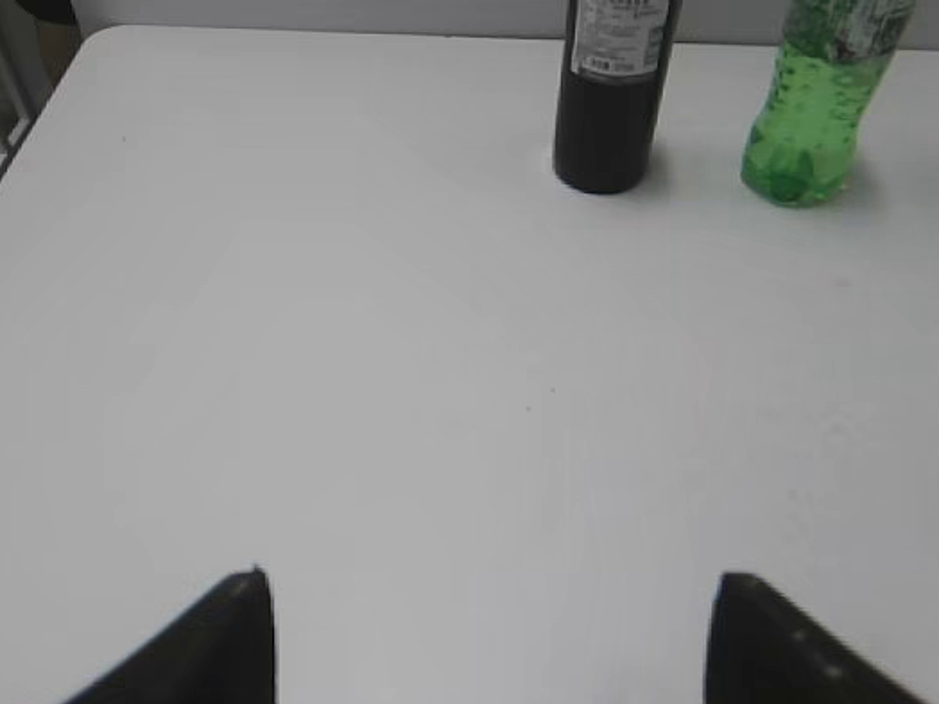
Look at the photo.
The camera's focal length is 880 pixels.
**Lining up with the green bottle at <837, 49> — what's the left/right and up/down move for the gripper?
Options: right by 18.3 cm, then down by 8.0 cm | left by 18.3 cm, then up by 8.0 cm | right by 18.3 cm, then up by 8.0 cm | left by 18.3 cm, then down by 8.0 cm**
right by 18.3 cm, then up by 8.0 cm

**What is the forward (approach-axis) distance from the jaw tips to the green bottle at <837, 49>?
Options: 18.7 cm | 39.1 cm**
39.1 cm

